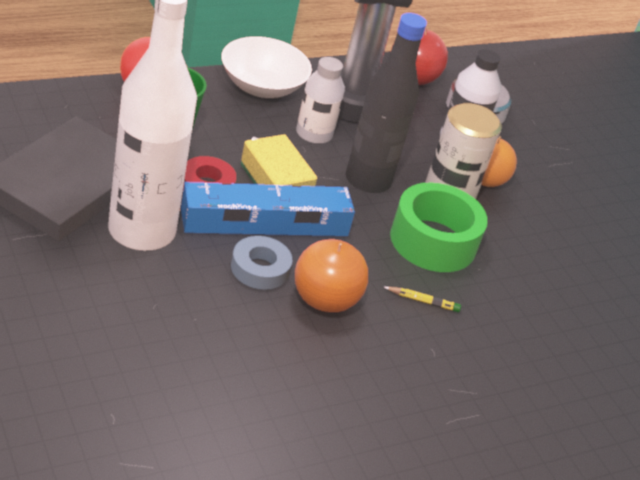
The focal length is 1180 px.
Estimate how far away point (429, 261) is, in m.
1.36
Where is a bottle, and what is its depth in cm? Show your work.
Pixel: (321, 102)
Endpoints: (312, 141), (331, 58)
Size in the image = sqrt((331 - 312)**2 + (141 - 58)**2) = 85 px
Actual size ~ 11.1 cm
Depth = focal length * actual size / size in the image = 1180 * 11.1 / 85 = 154.1 cm
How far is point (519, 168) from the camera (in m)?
1.56
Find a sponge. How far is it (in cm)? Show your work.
Pixel: (276, 163)
Endpoints: (242, 160), (304, 160)
Size in the image = 304 - 242 = 62 px
Actual size ~ 7.7 cm
Depth = focal length * actual size / size in the image = 1180 * 7.7 / 62 = 146.5 cm
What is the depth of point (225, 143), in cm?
147.6
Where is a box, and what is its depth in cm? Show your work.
Pixel: (266, 209)
Endpoints: (181, 207), (354, 211)
Size in the image = sqrt((354 - 181)**2 + (211 - 207)**2) = 173 px
Actual size ~ 19.9 cm
Depth = focal length * actual size / size in the image = 1180 * 19.9 / 173 = 135.7 cm
